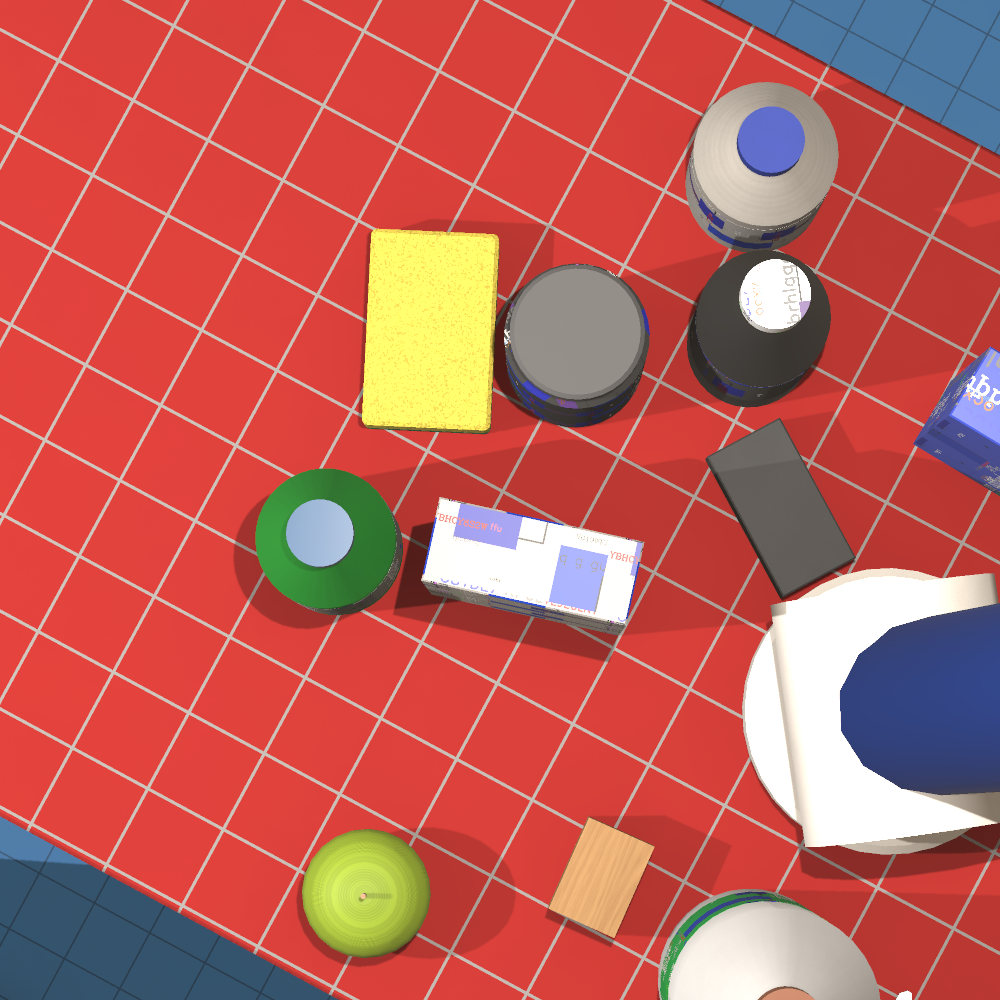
<question>Is the jar at <576, 344> more than 4 m from where the picture was taken? Yes or no?</question>
<answer>No</answer>
<question>Who's closer to the camera, the point at <839, 59> or the point at <493, 170>?</question>
<answer>That would be the point at <493, 170>.</answer>
<question>The point at <963, 617> — depth in m? A rough figure will do.</question>
<answer>1.7 m from the camera.</answer>
